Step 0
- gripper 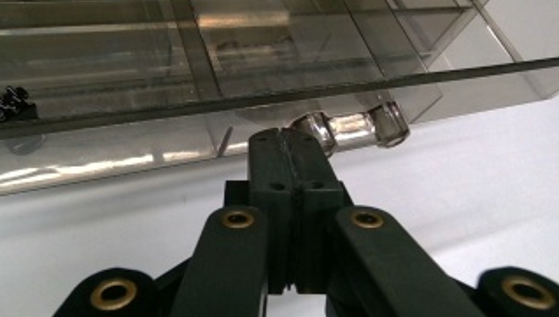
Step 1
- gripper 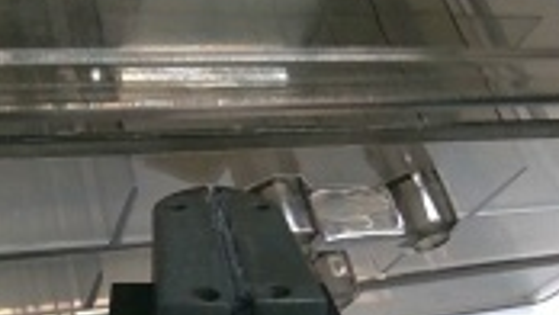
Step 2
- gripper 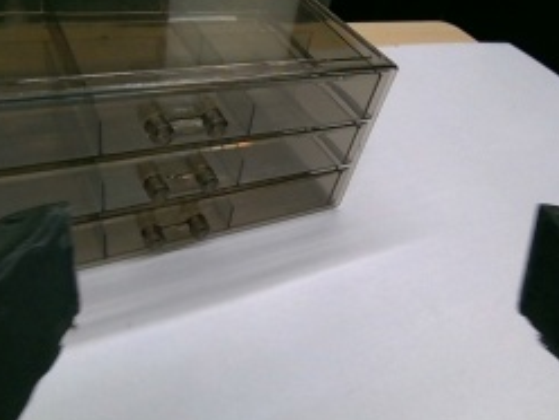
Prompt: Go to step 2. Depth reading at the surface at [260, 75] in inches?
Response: About 8.6 in

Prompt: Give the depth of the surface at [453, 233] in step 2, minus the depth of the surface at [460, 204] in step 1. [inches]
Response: 7.4 in

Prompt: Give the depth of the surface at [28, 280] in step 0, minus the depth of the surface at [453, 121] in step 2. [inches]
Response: -12.0 in

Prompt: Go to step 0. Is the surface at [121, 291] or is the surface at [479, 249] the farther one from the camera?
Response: The surface at [479, 249]

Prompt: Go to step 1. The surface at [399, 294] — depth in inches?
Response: About 7.2 in

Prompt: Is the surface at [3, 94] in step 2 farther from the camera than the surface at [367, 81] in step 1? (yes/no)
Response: Yes

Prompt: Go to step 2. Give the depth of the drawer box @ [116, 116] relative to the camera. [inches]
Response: About 7.7 in

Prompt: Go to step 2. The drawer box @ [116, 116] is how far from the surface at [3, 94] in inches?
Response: About 1.6 in

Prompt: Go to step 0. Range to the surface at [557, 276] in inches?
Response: About 8.4 in

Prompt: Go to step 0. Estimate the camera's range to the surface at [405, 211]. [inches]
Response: About 7.9 in

